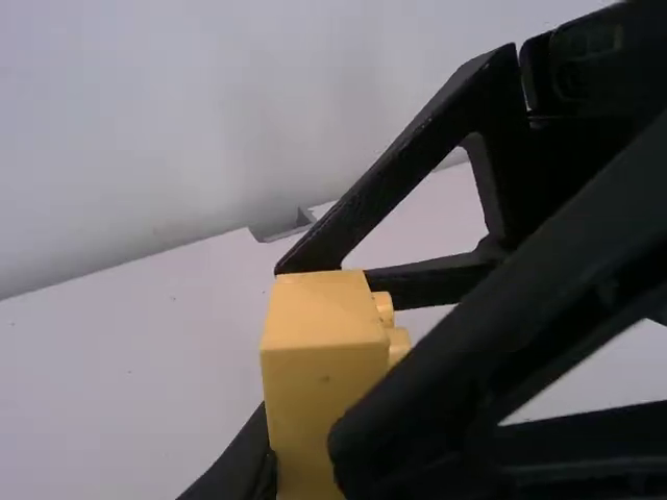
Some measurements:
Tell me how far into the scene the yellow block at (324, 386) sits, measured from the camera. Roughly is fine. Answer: 7 cm
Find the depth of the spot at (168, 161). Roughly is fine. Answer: 35 cm
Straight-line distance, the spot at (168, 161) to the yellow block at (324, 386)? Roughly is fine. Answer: 33 cm
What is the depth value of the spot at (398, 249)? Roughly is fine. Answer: 40 cm
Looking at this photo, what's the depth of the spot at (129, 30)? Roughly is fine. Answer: 28 cm
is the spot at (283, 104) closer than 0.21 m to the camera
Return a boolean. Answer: False
